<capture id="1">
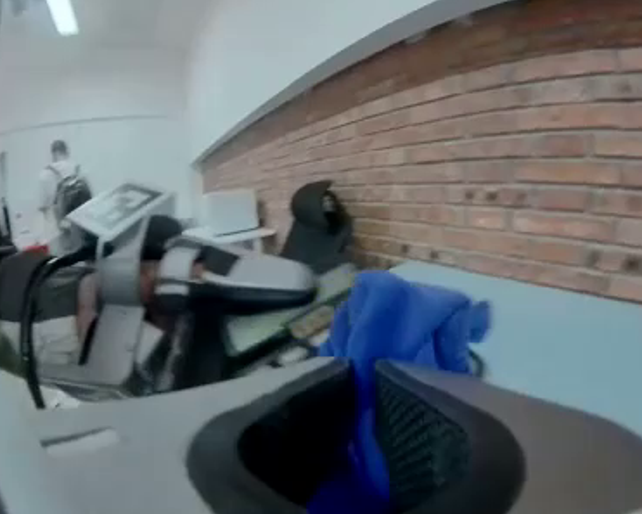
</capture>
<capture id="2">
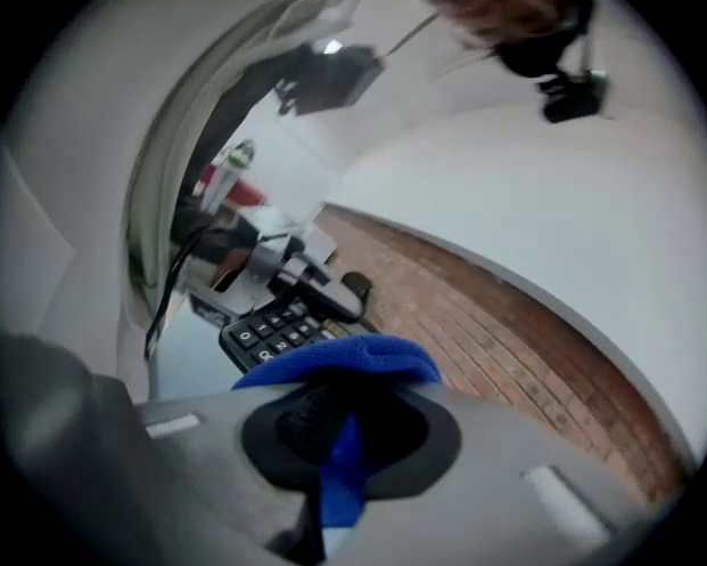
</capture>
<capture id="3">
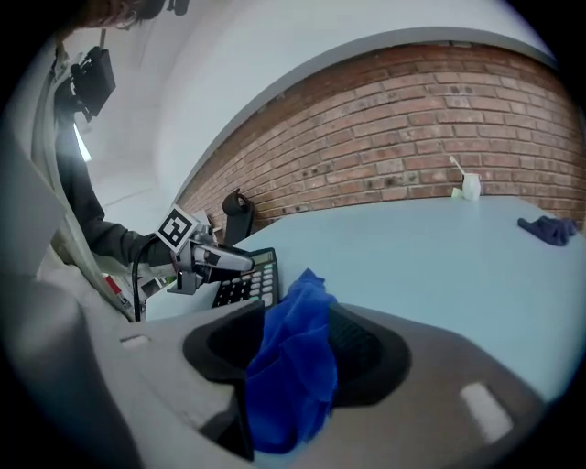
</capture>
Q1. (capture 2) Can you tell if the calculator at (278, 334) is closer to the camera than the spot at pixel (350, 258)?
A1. Yes

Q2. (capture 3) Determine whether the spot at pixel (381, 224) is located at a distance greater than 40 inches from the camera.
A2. No

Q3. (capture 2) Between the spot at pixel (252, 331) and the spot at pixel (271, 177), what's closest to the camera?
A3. The spot at pixel (252, 331) is in front.

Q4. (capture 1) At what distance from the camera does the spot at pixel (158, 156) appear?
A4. Estimated at 123.7 inches.

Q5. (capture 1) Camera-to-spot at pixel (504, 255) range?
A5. It's 21.9 inches away.

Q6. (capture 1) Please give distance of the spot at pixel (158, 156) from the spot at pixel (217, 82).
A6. Looks like 73.3 inches.

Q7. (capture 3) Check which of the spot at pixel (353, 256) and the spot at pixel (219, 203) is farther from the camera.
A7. The spot at pixel (219, 203), by depth.

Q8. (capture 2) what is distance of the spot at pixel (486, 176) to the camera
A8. Its depth is about 27.5 inches.

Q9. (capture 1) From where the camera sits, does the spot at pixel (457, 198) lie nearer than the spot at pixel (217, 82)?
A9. Yes

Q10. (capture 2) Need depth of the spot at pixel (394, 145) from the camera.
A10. About 79.8 inches.

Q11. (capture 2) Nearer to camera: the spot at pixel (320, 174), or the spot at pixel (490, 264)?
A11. the spot at pixel (490, 264)

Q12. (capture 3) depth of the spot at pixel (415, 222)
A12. 12.4 inches from the camera.

